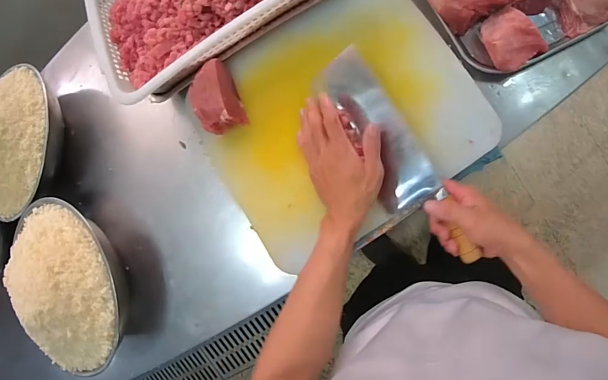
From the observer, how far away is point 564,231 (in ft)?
4.07

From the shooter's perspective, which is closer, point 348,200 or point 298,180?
point 348,200

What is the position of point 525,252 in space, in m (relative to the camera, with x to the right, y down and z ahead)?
(0.264, 0.080, 0.386)

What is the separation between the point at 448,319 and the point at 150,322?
525mm

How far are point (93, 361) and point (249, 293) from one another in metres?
0.32

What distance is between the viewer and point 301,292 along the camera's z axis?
43.9 centimetres

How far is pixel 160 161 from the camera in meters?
0.62

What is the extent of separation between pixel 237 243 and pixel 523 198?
1.18 metres

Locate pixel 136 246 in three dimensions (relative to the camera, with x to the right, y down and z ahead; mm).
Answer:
(-309, 106, 629)

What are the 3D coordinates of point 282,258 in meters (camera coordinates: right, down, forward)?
(-0.032, 0.099, 0.537)

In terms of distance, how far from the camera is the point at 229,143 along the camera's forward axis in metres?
0.57

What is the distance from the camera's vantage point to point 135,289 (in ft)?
2.07

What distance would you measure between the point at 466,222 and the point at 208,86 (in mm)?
393

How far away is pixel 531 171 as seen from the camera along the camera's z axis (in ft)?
4.25

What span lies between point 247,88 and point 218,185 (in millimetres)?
164

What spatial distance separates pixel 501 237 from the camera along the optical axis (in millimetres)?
400

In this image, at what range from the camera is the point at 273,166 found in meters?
0.54

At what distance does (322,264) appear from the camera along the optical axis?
0.45 meters

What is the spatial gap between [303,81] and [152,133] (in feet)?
0.97
